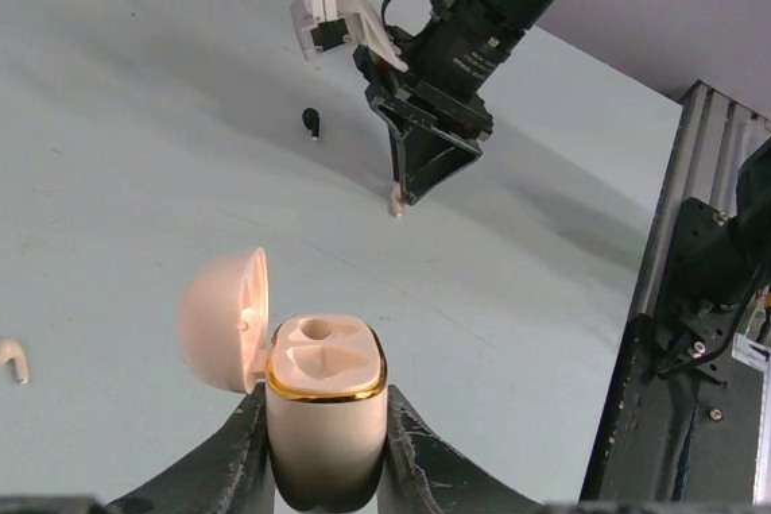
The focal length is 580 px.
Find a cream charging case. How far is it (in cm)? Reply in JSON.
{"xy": [326, 429], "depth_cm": 9.8}
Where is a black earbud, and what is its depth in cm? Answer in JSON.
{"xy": [310, 122], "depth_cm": 50.4}
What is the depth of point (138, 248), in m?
0.42
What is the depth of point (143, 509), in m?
0.07
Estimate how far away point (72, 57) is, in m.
0.49
